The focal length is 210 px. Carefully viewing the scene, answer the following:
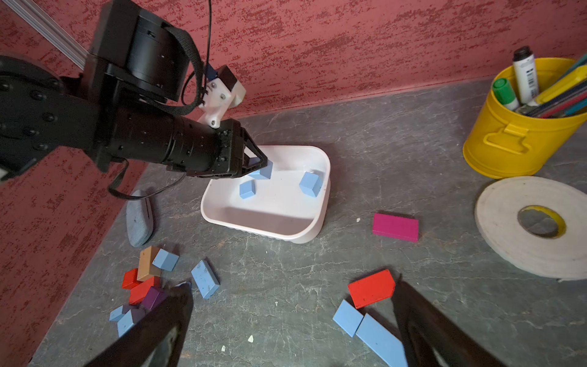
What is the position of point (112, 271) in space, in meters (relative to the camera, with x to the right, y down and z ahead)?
(-0.421, 0.202, 0.488)

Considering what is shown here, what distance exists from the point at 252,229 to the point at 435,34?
1.488ft

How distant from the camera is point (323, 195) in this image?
0.32 m

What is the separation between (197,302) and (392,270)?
33.6 cm

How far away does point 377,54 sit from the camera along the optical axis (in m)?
0.42

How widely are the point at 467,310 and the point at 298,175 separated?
0.31 meters

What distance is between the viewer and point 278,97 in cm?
55.9

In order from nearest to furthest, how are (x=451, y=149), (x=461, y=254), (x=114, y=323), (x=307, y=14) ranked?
(x=461, y=254)
(x=451, y=149)
(x=307, y=14)
(x=114, y=323)

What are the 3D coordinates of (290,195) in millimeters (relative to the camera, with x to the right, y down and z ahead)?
(3, 29, 413)

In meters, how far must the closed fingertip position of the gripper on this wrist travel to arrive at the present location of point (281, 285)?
0.27

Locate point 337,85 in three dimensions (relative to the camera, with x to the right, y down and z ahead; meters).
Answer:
(0.115, -0.212, 0.494)

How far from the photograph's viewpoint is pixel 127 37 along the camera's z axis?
0.564 feet

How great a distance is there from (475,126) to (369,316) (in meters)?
0.29

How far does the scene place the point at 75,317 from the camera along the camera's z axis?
0.46m

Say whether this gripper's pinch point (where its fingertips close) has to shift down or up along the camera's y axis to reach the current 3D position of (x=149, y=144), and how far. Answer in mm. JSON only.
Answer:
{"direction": "up", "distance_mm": 82}

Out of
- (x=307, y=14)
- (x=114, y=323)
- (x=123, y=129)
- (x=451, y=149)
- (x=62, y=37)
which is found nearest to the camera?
(x=123, y=129)

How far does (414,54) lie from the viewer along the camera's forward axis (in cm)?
40.3

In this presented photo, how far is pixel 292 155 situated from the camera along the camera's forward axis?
0.40 metres

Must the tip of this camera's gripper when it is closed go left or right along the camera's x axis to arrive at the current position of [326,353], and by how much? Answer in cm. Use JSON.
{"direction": "right", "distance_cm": 4.9}

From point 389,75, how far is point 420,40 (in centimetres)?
8.0

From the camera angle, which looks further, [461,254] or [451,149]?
[451,149]

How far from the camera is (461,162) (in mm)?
333

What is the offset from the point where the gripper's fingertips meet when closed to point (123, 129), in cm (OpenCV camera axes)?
(-14.6, -9.2, 8.5)

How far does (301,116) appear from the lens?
1.721 feet

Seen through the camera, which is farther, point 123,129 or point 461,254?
point 461,254

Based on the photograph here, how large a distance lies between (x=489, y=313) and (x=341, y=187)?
241 mm

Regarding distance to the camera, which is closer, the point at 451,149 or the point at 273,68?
the point at 451,149
